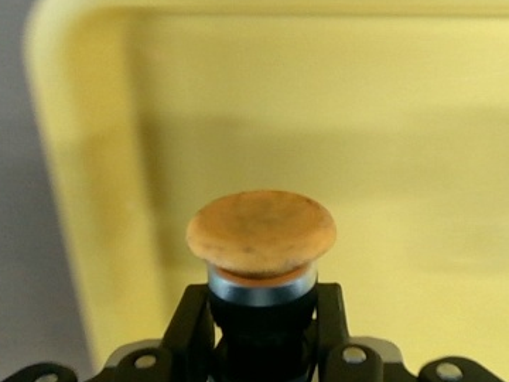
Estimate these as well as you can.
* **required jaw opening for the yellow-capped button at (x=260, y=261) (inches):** 1.5
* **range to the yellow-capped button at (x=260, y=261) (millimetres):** 126
